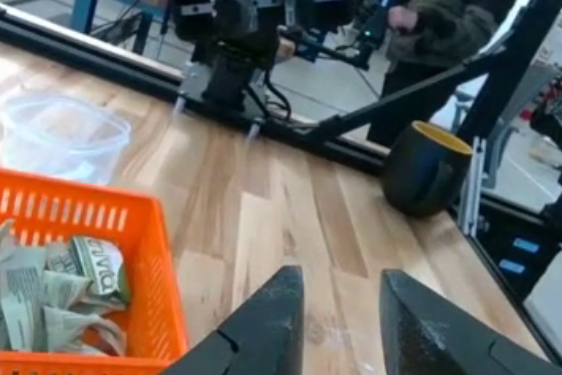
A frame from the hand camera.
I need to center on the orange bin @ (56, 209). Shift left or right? left
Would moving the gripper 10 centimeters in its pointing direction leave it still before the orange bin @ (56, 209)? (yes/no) yes
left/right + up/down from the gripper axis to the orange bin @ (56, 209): left 16.4 centimeters, then down 5.4 centimeters
